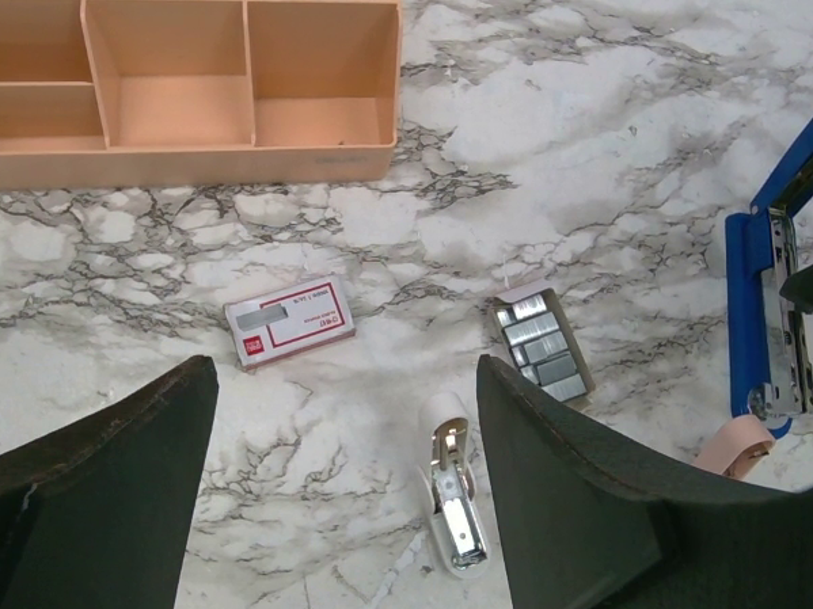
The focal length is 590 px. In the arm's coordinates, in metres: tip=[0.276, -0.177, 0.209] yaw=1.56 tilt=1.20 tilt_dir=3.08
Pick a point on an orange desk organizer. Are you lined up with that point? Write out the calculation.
Orange desk organizer: at (82, 84)
Where the gripper would land if lowered straight down: (313, 436)
Offset right in the picture ~ -0.131 m
Offset up in the picture ~ 0.177 m
Picture right, in the arm's axes = (cos(yaw), sin(yaw)) = (cos(1.56), sin(1.56)) = (0.011, 1.000)
Picture up, in the arm's axes = (-sin(yaw), cos(yaw)) = (-1.000, 0.011)
Move = offset right * picture right + offset up * picture up = -0.131 * (0.011, 1.000) + 0.177 * (-1.000, 0.011) = (-0.178, -0.129) m
Goal = tip + move = (0.276, -0.177) + (-0.178, -0.129) = (0.098, -0.306) m
Length of the move = sqrt((-0.178)**2 + (-0.129)**2) = 0.220 m
Lined up (within 0.02 m)? 0.220 >= 0.02, so no
